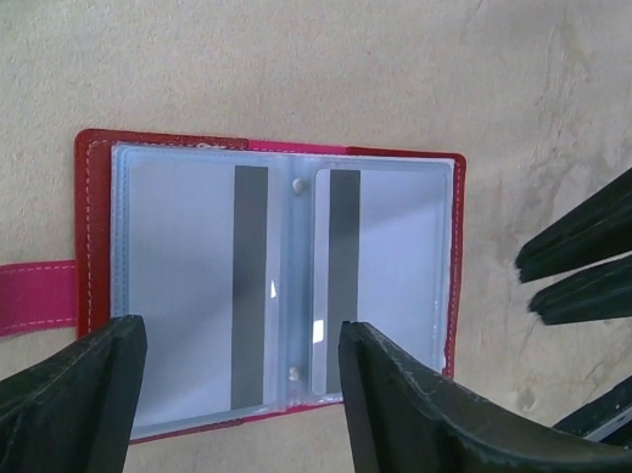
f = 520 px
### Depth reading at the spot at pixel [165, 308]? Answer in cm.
16.6

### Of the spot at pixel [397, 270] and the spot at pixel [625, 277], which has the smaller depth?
spot at pixel [625, 277]

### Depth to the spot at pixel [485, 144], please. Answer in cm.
24.9

